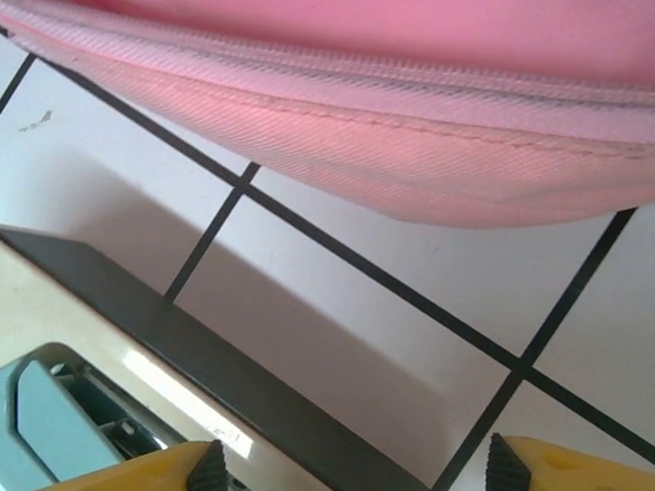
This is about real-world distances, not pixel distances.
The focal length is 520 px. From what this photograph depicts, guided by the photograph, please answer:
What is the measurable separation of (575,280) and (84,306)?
12.7 cm

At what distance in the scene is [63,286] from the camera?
0.129 m

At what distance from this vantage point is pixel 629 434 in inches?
4.99

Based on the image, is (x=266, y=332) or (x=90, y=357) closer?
(x=90, y=357)

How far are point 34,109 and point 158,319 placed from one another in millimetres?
101

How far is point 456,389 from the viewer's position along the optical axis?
139 mm

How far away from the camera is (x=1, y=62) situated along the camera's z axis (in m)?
0.197

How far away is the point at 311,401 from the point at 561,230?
0.280 feet

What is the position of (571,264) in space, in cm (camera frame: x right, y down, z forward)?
(6.6, 0.5, 13.7)

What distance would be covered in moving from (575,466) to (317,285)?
9.3 centimetres

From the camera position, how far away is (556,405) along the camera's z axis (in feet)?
0.434

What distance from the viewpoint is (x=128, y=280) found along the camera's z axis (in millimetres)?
161

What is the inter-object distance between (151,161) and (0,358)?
0.075 meters

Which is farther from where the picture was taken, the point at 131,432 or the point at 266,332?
the point at 266,332

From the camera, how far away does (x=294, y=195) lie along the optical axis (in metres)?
0.160

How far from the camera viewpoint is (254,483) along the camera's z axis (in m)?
0.111

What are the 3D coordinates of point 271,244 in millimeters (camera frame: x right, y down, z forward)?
(-17, 0, 160)

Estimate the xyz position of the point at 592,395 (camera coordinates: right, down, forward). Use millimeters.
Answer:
(70, 39, 131)

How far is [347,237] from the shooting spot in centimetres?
15.4
